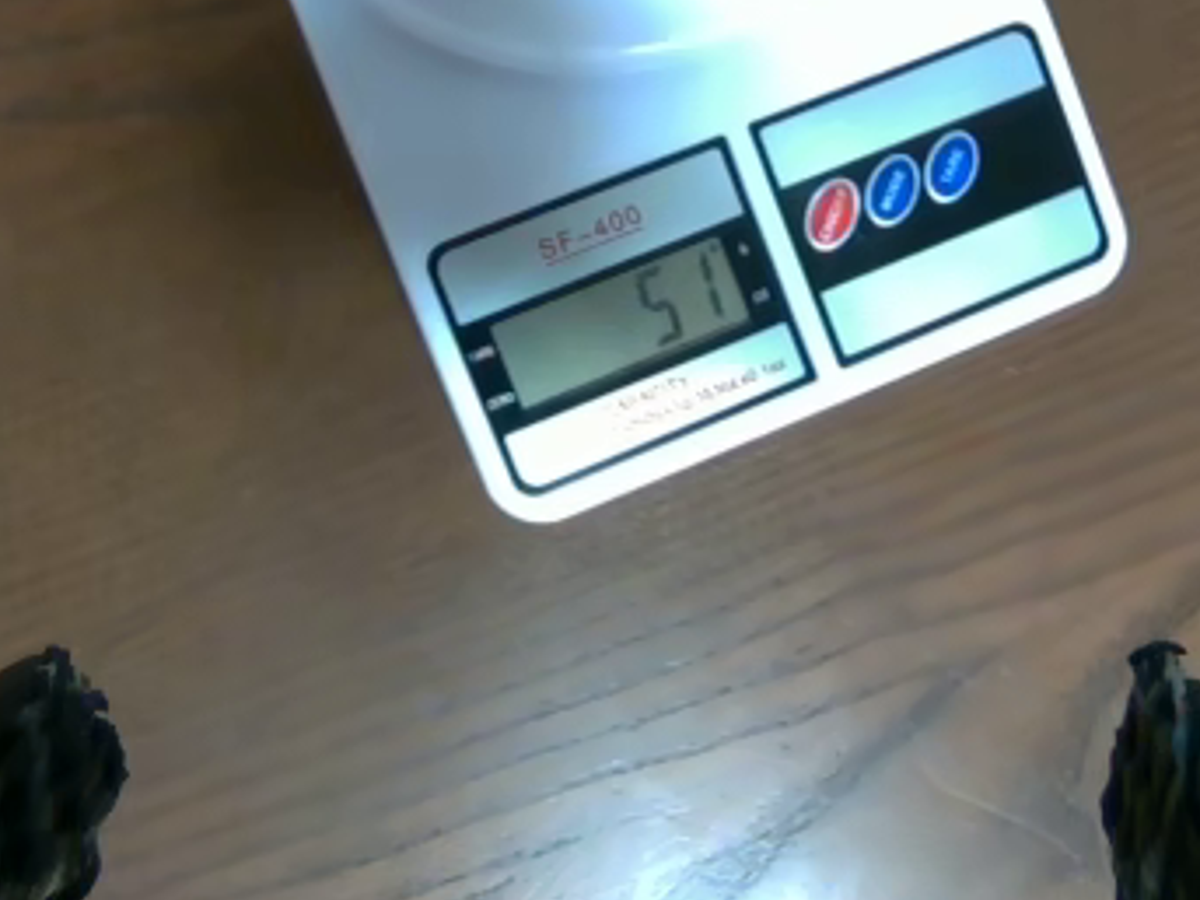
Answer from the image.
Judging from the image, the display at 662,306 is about 5.2 cm long.
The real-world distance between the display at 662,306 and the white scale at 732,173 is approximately 3.2 cm.
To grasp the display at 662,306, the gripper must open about 1.9 cm.
